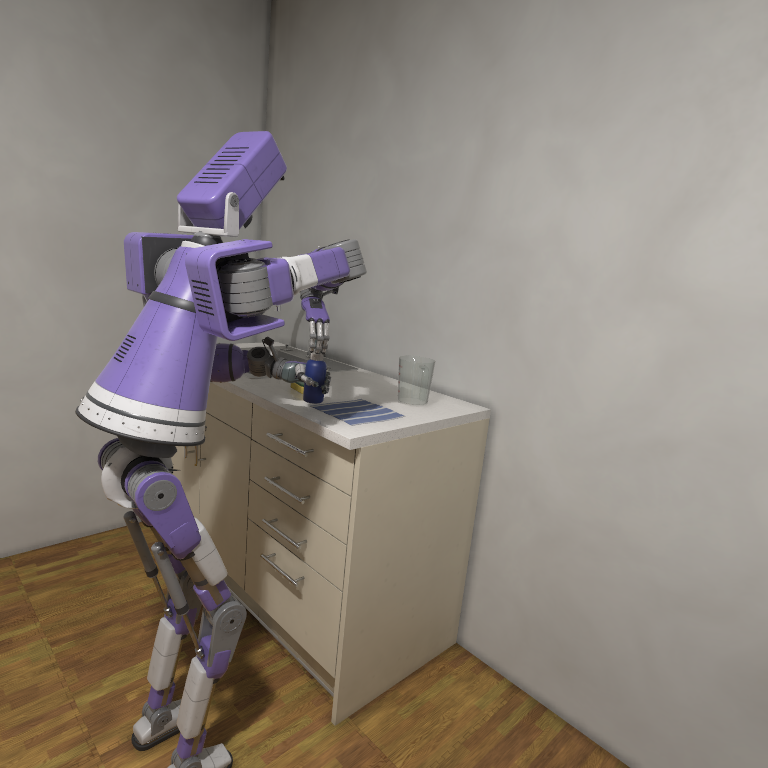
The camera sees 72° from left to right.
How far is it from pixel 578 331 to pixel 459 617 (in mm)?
1131

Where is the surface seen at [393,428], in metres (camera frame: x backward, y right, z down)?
(-1.457, 0.026, 0.123)

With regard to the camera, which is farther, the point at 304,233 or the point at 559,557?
the point at 304,233

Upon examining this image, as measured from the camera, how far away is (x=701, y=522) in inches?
52.73

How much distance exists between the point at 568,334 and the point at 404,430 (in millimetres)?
563

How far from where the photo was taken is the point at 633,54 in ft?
4.454

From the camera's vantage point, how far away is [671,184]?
1321 mm

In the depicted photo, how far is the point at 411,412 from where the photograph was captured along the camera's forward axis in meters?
1.633

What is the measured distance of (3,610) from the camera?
1.902 m

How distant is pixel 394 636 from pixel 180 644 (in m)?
0.641

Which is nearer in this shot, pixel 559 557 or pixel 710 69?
pixel 710 69

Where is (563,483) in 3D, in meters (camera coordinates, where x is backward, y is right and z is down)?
(-1.603, 0.546, 0.303)

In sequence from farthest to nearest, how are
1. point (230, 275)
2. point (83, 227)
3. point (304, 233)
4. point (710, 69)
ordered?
point (304, 233)
point (83, 227)
point (710, 69)
point (230, 275)

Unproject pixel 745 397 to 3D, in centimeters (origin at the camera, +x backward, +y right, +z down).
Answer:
(-124.8, 85.6, 3.2)

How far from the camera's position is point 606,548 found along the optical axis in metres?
1.524

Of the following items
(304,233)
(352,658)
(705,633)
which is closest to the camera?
(705,633)

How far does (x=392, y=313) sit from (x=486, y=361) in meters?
0.473

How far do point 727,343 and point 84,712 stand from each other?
2.011 meters

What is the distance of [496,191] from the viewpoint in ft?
5.515

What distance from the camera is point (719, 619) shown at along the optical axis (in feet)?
4.361

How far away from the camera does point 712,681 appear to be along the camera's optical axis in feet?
4.440

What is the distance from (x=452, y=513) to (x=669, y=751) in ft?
2.813
